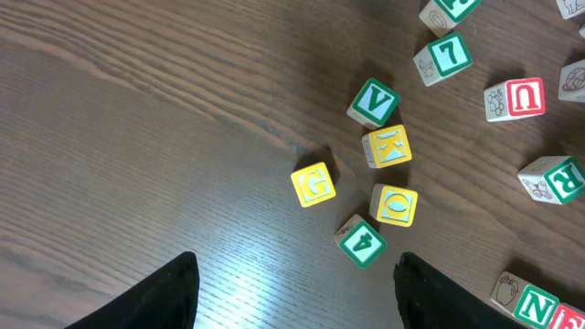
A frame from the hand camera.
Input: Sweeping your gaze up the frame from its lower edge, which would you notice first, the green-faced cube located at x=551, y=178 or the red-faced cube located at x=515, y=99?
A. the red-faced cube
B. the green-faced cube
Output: B. the green-faced cube
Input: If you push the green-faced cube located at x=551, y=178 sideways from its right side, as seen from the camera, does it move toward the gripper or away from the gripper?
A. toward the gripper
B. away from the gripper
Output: A. toward the gripper
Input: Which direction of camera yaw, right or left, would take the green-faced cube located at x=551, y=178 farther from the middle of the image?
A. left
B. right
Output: A. left
